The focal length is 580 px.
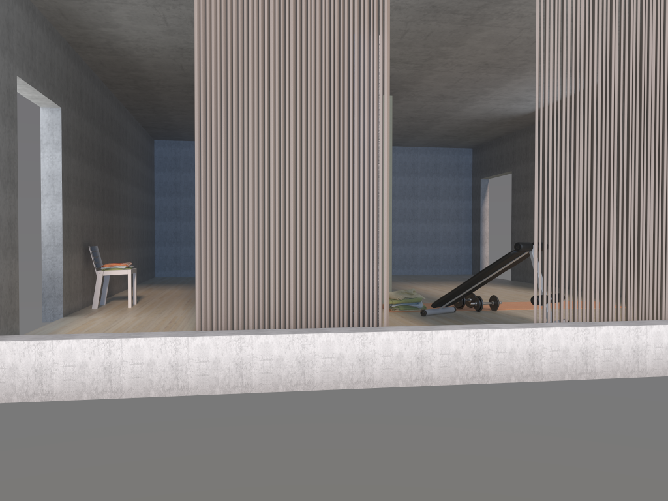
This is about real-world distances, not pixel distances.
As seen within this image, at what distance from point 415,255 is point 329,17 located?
950 centimetres

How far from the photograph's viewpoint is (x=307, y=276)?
338 cm

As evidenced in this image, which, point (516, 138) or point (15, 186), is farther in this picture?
point (516, 138)

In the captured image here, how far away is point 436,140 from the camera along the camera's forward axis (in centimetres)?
1168

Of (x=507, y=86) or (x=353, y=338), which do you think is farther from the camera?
(x=507, y=86)

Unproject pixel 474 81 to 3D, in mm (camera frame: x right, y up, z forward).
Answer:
(1779, 2134, 7322)

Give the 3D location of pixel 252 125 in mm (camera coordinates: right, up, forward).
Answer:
(-464, 707, 3276)

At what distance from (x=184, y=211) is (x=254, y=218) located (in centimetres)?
887

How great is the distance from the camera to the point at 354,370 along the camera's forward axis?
3179 millimetres

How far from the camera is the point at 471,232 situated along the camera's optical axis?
1275cm

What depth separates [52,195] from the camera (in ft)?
18.6

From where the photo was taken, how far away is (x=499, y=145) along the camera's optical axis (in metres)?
11.4

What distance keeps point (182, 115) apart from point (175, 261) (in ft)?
11.4

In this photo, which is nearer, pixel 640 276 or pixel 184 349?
pixel 184 349

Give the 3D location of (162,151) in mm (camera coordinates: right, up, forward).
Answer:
(-3470, 1995, 11677)

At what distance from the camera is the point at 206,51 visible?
128 inches

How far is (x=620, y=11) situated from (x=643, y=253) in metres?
1.53

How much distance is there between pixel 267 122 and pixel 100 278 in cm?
398

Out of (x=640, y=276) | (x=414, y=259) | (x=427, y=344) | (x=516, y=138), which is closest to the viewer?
(x=427, y=344)

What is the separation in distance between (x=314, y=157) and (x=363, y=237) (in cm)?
55

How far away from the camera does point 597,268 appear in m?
3.62

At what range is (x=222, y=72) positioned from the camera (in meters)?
3.24

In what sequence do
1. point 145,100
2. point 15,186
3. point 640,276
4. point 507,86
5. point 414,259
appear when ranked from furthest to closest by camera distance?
point 414,259, point 145,100, point 507,86, point 15,186, point 640,276
